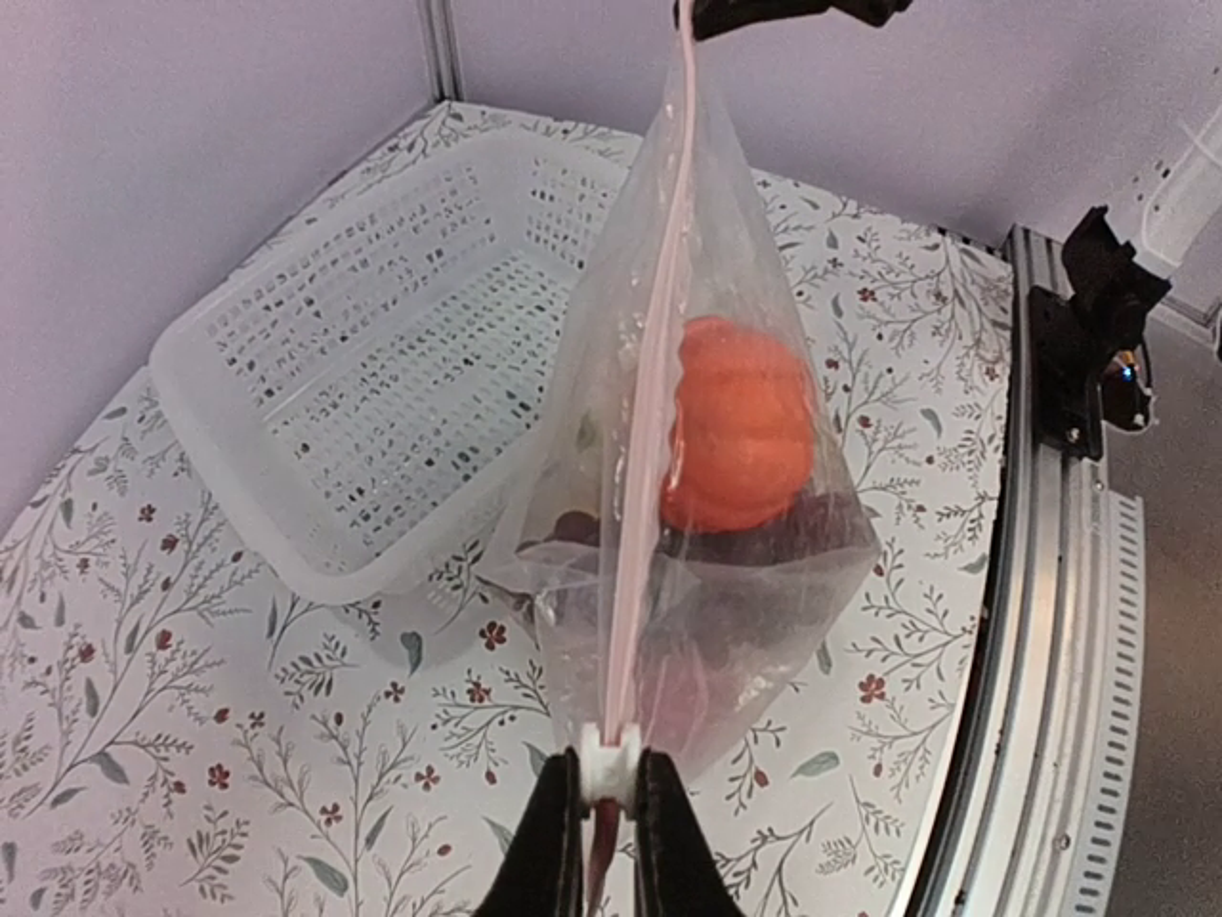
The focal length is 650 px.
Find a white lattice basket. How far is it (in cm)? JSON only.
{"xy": [354, 390], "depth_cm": 46.9}
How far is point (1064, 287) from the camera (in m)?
0.553
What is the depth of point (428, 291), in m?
0.517
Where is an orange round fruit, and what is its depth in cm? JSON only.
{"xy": [745, 400], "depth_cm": 20.9}
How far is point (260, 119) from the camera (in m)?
0.533
